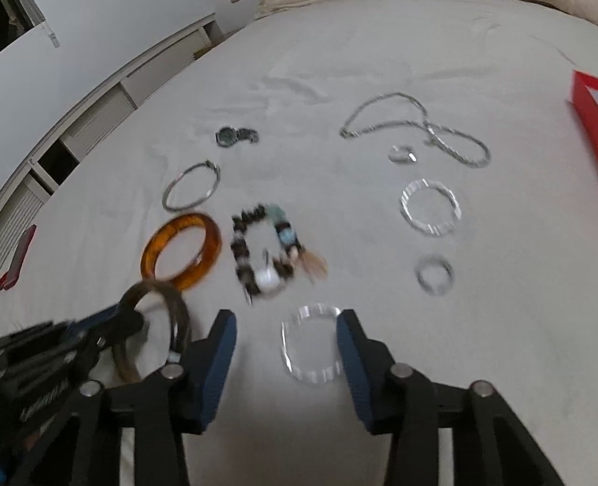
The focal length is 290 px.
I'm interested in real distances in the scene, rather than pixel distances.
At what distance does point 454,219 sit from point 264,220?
127mm

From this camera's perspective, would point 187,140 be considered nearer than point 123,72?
Yes

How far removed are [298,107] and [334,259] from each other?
0.20 metres

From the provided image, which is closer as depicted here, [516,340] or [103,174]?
[516,340]

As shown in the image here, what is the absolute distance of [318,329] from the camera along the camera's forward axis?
0.469 ft

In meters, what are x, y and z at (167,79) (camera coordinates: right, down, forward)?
(-0.761, -0.962, 1.352)

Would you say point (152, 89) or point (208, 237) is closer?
point (208, 237)

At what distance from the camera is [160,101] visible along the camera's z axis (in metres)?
0.59

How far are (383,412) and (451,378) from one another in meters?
0.06

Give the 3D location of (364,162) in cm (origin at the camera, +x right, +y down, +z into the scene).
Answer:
(4.9, -6.0, 20.5)

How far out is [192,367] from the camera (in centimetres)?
8.2

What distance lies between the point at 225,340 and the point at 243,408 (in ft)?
0.17

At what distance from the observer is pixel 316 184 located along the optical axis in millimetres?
208

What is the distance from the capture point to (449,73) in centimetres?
25.5

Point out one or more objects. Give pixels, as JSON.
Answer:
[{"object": "twisted silver ring bracelet", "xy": [292, 357]}]

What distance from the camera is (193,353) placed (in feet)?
0.29

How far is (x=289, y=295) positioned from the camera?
0.527 ft

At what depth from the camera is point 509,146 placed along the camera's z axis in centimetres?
16.9
